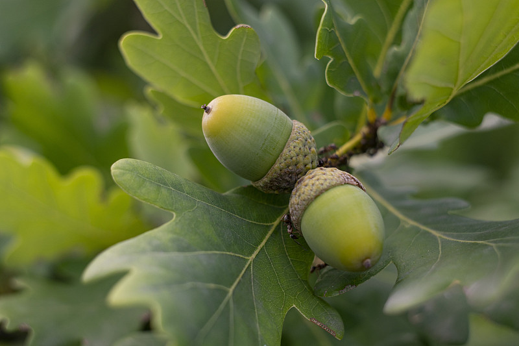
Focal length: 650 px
width (the acorn at <259, 141>): 1.7cm
distance from camera to the acorn at <259, 141>: 14.1cm
the acorn at <259, 141> size along longest axis: 2.7cm
